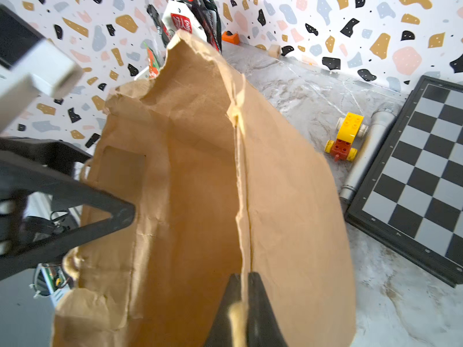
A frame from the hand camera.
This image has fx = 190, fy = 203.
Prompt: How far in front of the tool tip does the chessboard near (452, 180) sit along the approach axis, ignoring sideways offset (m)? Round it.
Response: 0.23 m

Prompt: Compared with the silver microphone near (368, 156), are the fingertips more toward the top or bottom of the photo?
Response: bottom

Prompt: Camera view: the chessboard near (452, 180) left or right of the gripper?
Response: right

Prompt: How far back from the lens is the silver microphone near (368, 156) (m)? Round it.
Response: 0.39 m

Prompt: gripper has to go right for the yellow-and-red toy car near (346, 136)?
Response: yes

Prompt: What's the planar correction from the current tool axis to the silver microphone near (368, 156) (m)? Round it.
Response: right 0.24 m; down 0.06 m

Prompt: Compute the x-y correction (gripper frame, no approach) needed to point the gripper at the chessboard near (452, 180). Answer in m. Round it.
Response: right 0.35 m; down 0.07 m

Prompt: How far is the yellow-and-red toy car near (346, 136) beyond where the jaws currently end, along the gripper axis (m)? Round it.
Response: 0.32 m

